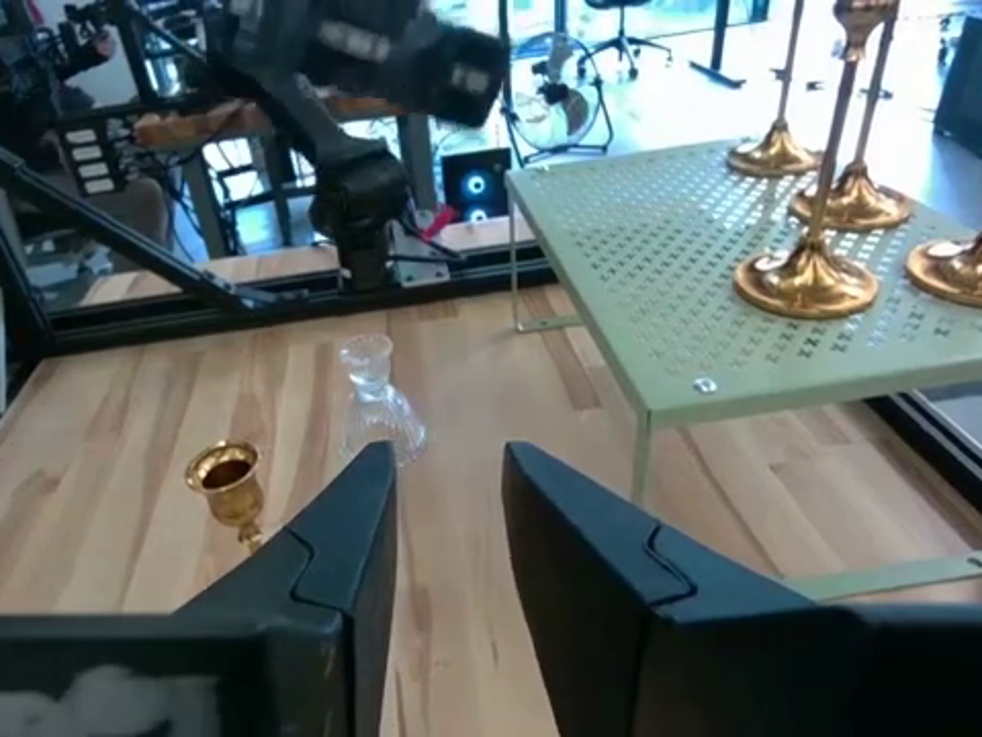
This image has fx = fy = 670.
> The short candlestick seen at (224, 486): how far in front of the fingers, along the direction the hand points (centimetres)?
In the pointing direction, the distance still to close between the jaws and the short candlestick seen at (224, 486) is 14.5 cm.
> In the wrist camera, up or down from the end effector centerline, how far is the short candlestick seen at (224, 486) (centimetres)?
On the wrist cam picture, the short candlestick seen at (224, 486) is away from where the fingers aim, vertically, by 8.9 cm down.
